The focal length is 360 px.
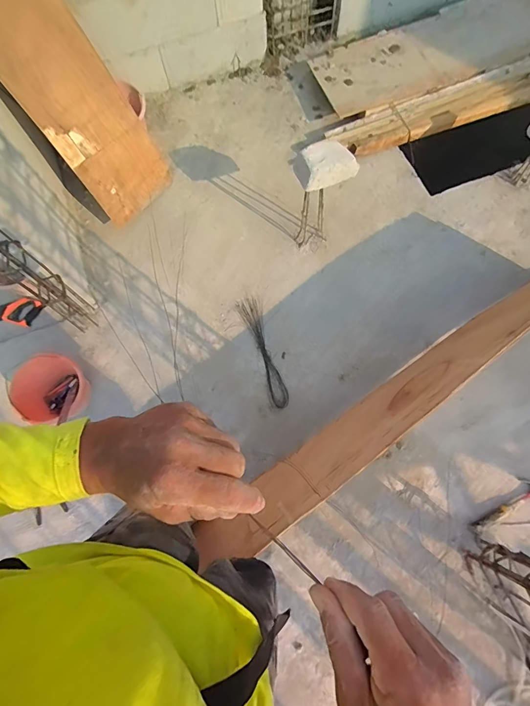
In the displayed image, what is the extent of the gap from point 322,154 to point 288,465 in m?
0.95

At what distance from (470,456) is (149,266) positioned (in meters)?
1.44

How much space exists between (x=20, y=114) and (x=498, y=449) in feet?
6.65

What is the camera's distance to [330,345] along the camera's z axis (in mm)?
1384

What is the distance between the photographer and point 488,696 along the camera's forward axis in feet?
3.35

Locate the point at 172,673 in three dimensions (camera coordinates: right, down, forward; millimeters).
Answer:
(-64, 221, 247)

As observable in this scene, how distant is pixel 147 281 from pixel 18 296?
55.0 centimetres

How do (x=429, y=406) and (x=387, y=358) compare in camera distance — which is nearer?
(x=429, y=406)

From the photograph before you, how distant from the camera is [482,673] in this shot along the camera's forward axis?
40.93 inches

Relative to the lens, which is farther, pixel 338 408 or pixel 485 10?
pixel 485 10

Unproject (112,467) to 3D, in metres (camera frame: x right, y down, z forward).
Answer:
(-0.111, 0.084, 0.262)

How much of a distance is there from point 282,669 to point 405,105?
221.7 cm

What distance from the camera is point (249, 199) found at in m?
1.61

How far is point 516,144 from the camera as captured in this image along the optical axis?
1600mm

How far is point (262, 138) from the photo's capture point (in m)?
1.66

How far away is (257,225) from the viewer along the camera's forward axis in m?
1.54

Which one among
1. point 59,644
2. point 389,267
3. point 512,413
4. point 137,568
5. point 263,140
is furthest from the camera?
point 263,140

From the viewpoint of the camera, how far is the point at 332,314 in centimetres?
141.4

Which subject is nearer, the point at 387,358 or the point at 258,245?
the point at 387,358

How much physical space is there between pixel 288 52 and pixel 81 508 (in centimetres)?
229.3

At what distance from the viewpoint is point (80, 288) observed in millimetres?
1375

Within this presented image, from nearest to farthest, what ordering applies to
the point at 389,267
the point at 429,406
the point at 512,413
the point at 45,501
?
the point at 45,501
the point at 429,406
the point at 512,413
the point at 389,267

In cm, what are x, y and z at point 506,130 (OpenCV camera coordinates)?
(109.0, -100.4, 161.4)
